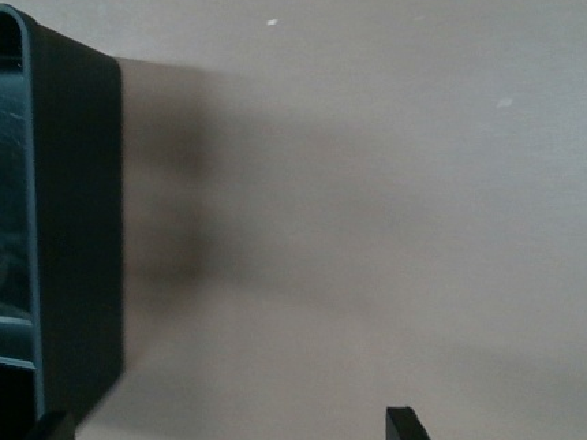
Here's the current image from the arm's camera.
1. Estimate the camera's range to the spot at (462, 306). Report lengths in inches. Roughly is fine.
12 inches
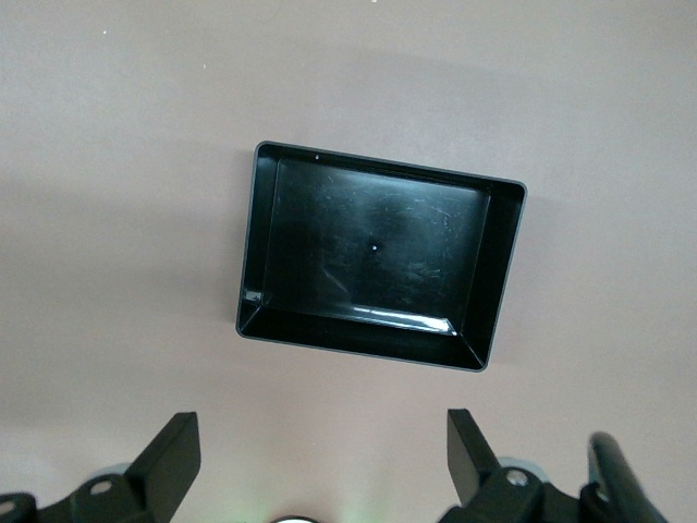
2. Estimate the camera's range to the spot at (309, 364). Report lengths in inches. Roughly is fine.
25 inches
